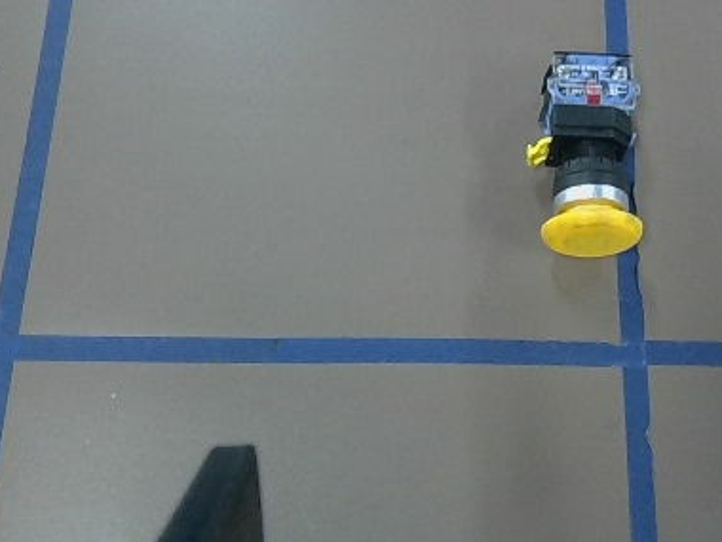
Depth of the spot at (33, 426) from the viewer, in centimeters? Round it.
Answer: About 34 centimeters
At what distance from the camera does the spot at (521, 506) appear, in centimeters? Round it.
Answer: About 32 centimeters
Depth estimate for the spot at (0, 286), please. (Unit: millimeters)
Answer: About 358 millimeters
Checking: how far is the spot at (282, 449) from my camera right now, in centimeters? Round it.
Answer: About 33 centimeters
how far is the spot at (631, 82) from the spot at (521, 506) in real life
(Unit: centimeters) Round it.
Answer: About 17 centimeters
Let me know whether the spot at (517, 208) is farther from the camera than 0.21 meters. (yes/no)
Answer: Yes
